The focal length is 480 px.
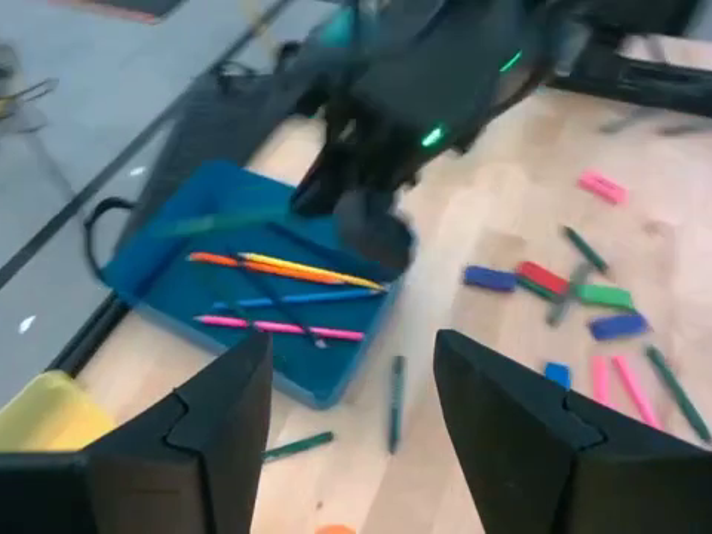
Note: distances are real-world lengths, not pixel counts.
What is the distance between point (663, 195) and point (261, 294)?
1.532 ft

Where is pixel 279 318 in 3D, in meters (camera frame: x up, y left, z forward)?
(-0.051, 0.077, 0.476)

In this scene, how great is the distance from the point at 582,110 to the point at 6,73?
2.85 m

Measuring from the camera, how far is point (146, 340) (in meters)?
0.47

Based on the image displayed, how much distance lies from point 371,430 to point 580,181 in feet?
1.28

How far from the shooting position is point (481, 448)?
0.09 meters

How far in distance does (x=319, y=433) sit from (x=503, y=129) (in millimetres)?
460

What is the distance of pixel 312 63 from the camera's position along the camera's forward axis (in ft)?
0.88

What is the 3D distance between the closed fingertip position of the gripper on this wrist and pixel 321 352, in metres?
0.35

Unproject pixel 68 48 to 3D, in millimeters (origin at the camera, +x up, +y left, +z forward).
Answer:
(1208, 1582, 2500)

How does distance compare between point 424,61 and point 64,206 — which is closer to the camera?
point 424,61

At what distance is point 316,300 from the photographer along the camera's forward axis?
48.6 cm

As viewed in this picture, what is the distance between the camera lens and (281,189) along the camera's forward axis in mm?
505

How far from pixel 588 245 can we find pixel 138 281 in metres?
0.48

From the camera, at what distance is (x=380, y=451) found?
1.325 feet

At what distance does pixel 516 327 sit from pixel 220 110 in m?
0.94

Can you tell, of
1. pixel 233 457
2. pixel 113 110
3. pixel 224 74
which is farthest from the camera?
pixel 113 110

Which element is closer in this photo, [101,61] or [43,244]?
[43,244]

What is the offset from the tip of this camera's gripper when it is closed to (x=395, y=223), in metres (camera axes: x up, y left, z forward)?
(0.047, -0.023, 0.186)

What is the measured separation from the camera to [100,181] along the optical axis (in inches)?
73.72

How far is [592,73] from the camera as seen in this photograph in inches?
26.73

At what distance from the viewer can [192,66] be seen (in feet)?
7.77

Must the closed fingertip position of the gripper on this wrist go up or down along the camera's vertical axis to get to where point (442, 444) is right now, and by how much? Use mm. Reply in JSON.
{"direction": "down", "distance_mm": 129}

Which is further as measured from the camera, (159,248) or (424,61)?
(159,248)

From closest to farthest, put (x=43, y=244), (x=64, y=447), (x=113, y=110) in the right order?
(x=64, y=447) < (x=43, y=244) < (x=113, y=110)

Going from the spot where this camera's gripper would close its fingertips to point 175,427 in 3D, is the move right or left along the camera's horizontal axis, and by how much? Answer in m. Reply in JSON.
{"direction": "left", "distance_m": 0.024}

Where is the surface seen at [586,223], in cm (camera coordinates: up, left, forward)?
(4.8, -25.2, 55.3)
